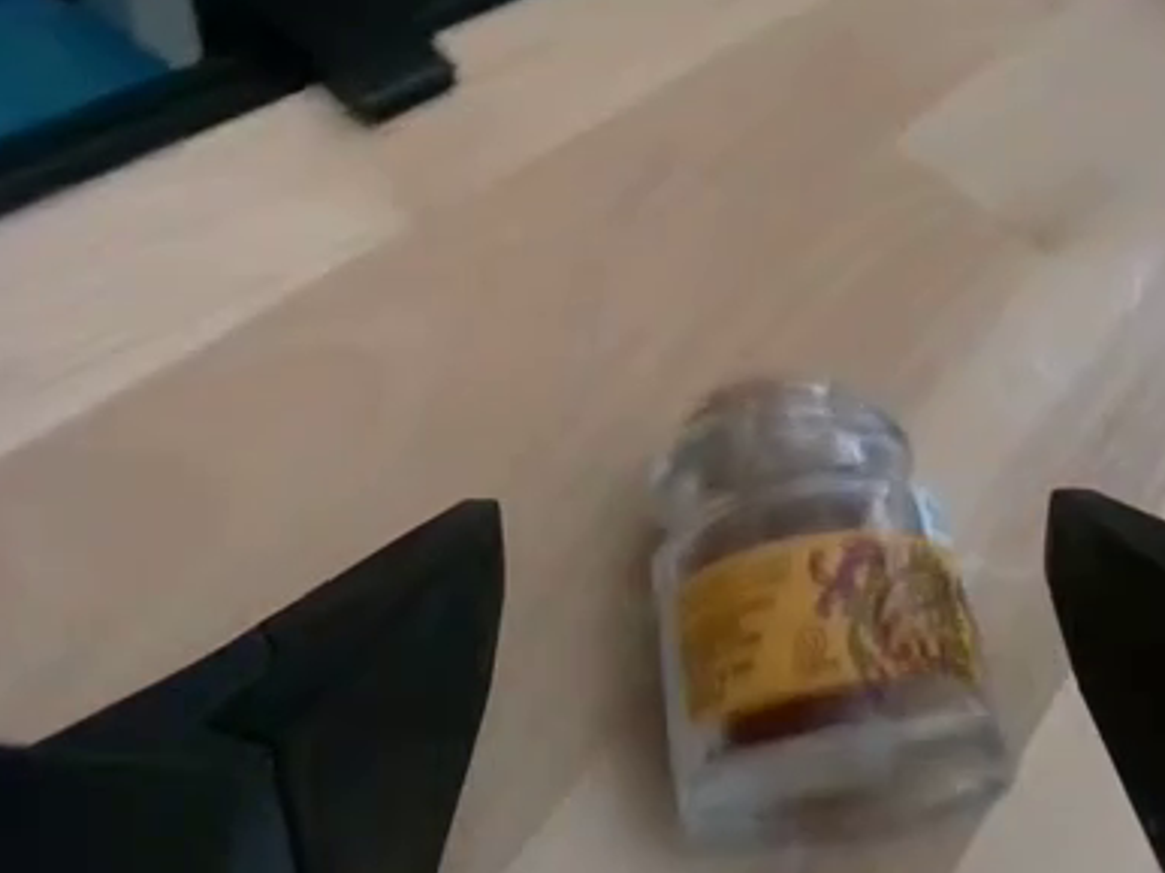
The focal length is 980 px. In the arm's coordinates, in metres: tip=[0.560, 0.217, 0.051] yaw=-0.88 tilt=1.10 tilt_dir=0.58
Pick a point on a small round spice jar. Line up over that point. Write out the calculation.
Small round spice jar: at (816, 590)
Spot straight below the gripper: (733, 585)
Offset right in the image ≈ 0.009 m
Offset up in the image ≈ -0.002 m
Image right, in the arm's axes = (cos(yaw), sin(yaw)) = (cos(-0.88), sin(-0.88)) = (0.637, -0.771)
Image up, in the arm's axes = (-sin(yaw), cos(yaw)) = (0.771, 0.637)
Move = offset right × image right + offset up × image up = 0.009 × (0.637, -0.771) + (-0.002) × (0.771, 0.637) = (0.004, -0.008) m
New position = tip + move = (0.560, 0.217) + (0.004, -0.008) = (0.564, 0.209) m
Distance to move = √(0.004² + (-0.008)²) = 0.009 m
Lined up before the move (within 0.02 m)? 0.009 < 0.02, so yes
